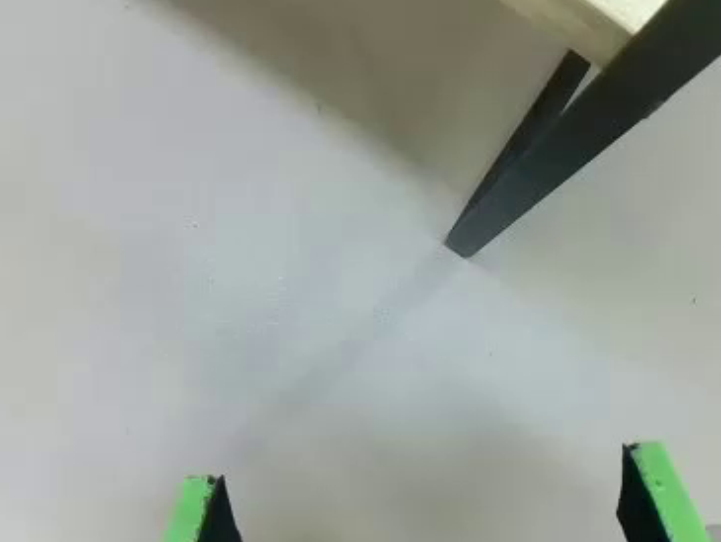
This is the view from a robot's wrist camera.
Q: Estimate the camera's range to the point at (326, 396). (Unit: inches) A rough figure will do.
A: 10 inches
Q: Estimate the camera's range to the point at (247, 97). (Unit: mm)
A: 263 millimetres
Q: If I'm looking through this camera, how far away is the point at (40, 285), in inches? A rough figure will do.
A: 10 inches
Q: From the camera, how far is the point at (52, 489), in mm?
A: 237 millimetres
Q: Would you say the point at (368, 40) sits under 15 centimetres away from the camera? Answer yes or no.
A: No
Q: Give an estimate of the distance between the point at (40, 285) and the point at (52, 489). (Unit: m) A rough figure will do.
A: 0.08 metres
